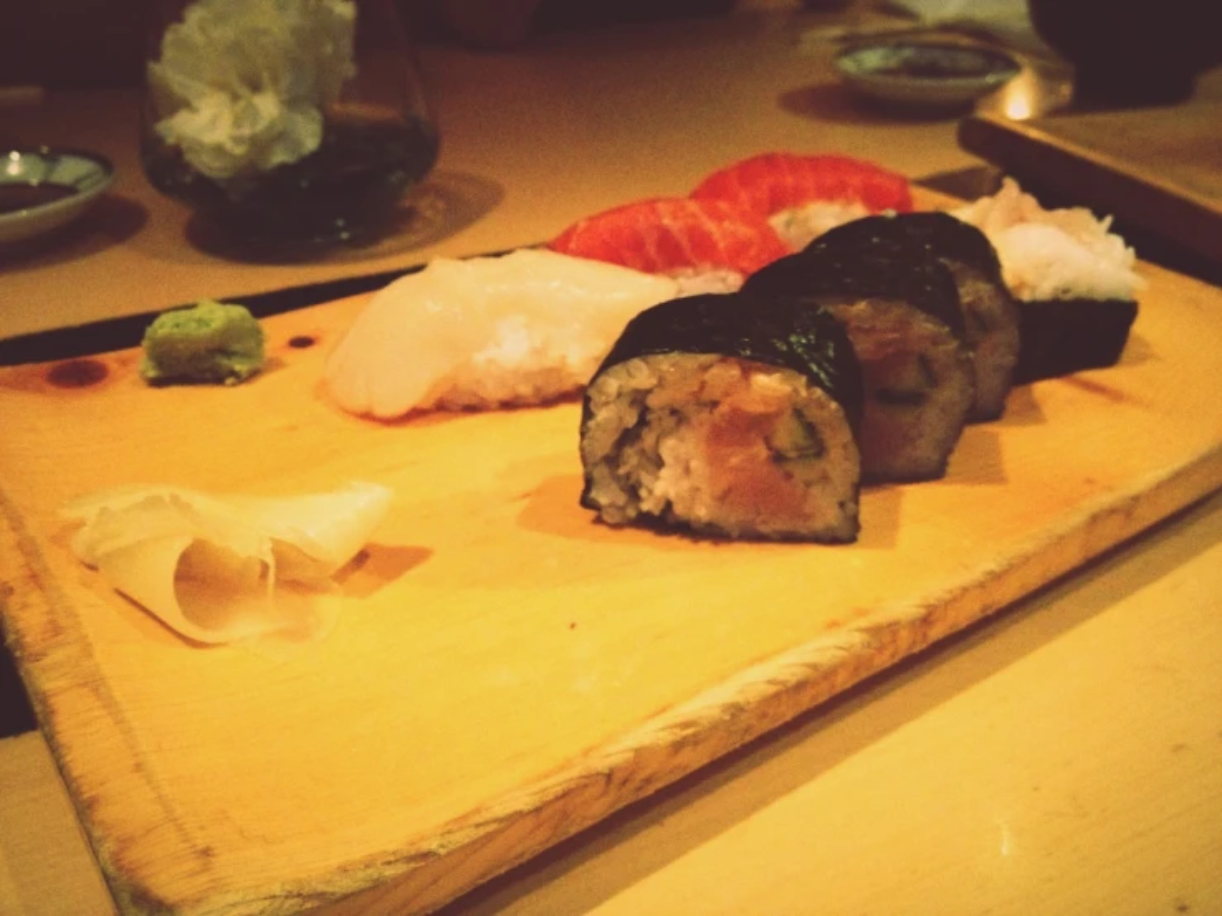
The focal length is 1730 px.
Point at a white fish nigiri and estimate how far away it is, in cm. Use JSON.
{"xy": [486, 331], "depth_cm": 33.3}
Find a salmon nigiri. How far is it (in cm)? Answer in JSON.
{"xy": [677, 240], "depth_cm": 35.8}
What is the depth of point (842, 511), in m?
0.292
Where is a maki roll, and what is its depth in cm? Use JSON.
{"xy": [726, 422], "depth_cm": 29.1}
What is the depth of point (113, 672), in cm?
26.4
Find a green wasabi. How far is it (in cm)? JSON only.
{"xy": [202, 344], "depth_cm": 33.3}
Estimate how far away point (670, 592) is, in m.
0.282
